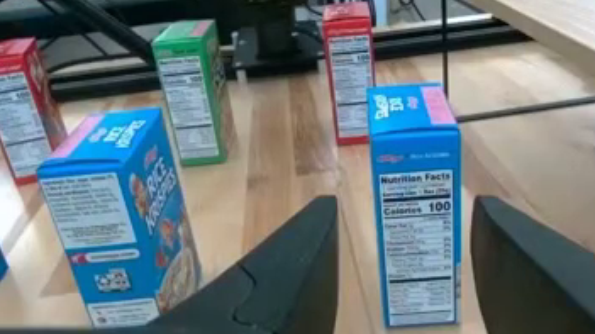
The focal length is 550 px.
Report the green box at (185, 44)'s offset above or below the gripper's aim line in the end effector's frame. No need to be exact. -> 4 cm down
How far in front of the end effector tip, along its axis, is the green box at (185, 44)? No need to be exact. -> 37 cm
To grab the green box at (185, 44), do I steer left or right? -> Left
